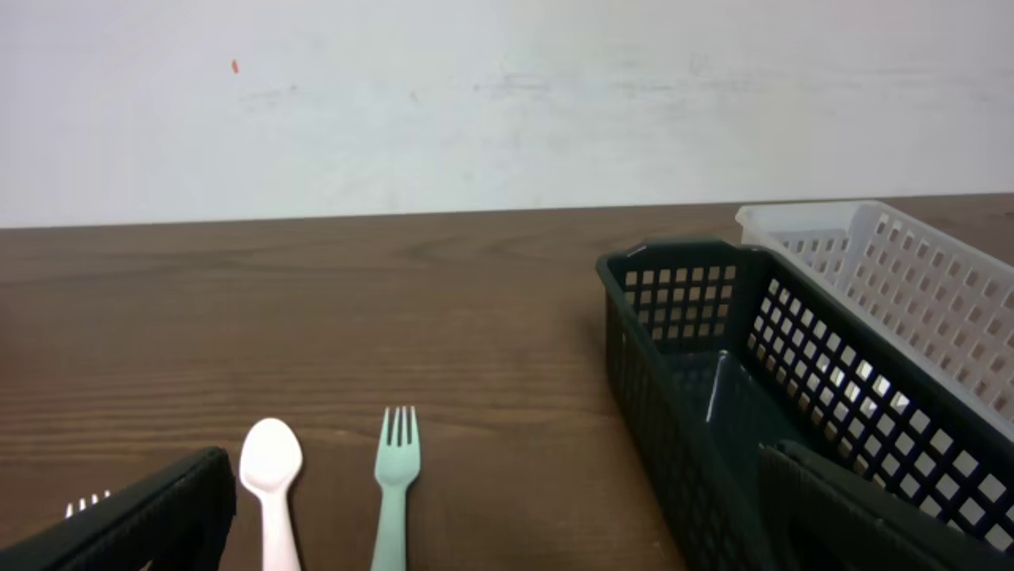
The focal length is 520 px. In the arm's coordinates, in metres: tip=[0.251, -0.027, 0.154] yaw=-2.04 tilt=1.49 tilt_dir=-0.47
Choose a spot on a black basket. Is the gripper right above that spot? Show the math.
Black basket: pixel (748, 365)
Where the gripper would land: below the image
Offset right in the image ≈ 0.173 m
Offset up in the image ≈ 0.221 m
Image right, in the arm's axes = (cos(yaw), sin(yaw)) = (cos(-2.04), sin(-2.04)) = (-0.452, -0.892)
Image up, in the arm's axes = (-sin(yaw), cos(yaw)) = (0.892, -0.452)
Move = offset right · image right + offset up · image up = 0.173 · (-0.452, -0.892) + 0.221 · (0.892, -0.452) = (0.119, -0.254) m
New position = tip + move = (0.251, -0.027) + (0.119, -0.254) = (0.370, -0.281) m
Distance to move = √(0.119² + (-0.254)²) = 0.280 m
Lined up (within 0.02 m)? 0.280 ≥ 0.02, so no
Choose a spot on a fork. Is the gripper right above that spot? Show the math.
Fork: pixel (396, 470)
Where the gripper would land: below the image
Offset right in the image ≈ -0.061 m
Offset up in the image ≈ 0.132 m
Image right, in the arm's axes = (cos(yaw), sin(yaw)) = (cos(-2.04), sin(-2.04)) = (-0.452, -0.892)
Image up, in the arm's axes = (-sin(yaw), cos(yaw)) = (0.892, -0.452)
Move = offset right · image right + offset up · image up = -0.061 · (-0.452, -0.892) + 0.132 · (0.892, -0.452) = (0.145, -0.005) m
New position = tip + move = (0.251, -0.027) + (0.145, -0.005) = (0.396, -0.032) m
Distance to move = √(0.145² + (-0.005)²) = 0.145 m
Lined up (within 0.02 m)? 0.145 ≥ 0.02, so no
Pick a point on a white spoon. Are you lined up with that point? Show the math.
White spoon: pixel (273, 454)
Where the gripper would land: below the image
Offset right in the image ≈ -0.136 m
Offset up in the image ≈ 0.142 m
Image right, in the arm's axes = (cos(yaw), sin(yaw)) = (cos(-2.04), sin(-2.04)) = (-0.452, -0.892)
Image up, in the arm's axes = (-sin(yaw), cos(yaw)) = (0.892, -0.452)
Move = offset right · image right + offset up · image up = -0.136 · (-0.452, -0.892) + 0.142 · (0.892, -0.452) = (0.188, 0.057) m
New position = tip + move = (0.251, -0.027) + (0.188, 0.057) = (0.439, 0.030) m
Distance to move = √(0.188² + 0.057²) = 0.196 m
Lined up (within 0.02 m)? 0.196 ≥ 0.02, so no
